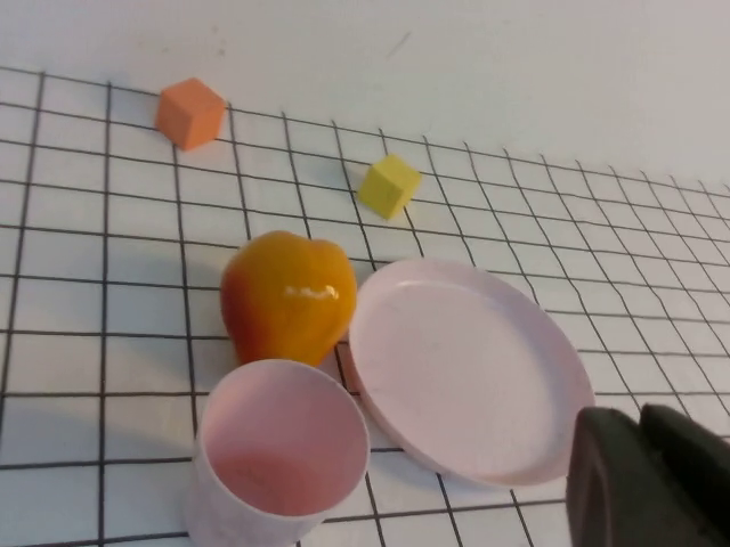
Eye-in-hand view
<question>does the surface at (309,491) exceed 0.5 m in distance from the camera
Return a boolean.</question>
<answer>false</answer>
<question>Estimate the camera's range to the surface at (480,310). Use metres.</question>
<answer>0.542 m</answer>
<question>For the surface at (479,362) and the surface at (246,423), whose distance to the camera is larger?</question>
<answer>the surface at (479,362)</answer>
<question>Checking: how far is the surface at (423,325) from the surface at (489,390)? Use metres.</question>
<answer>0.066 m</answer>
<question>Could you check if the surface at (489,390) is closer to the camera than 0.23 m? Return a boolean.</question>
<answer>false</answer>
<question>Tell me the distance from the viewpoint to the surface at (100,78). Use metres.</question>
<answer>0.546 m</answer>
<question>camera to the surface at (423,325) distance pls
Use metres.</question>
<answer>0.506 m</answer>
